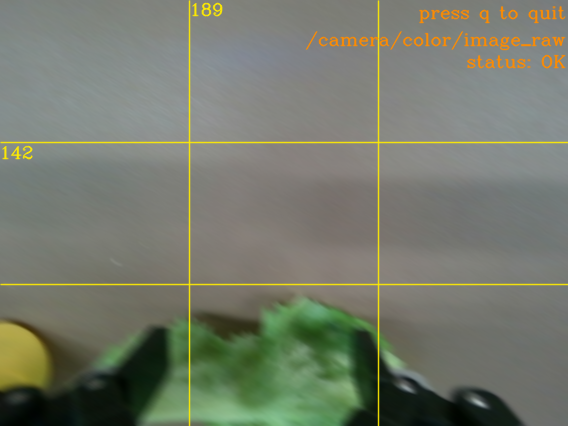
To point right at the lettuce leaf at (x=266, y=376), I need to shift 0.002 m to the right and 0.010 m down.
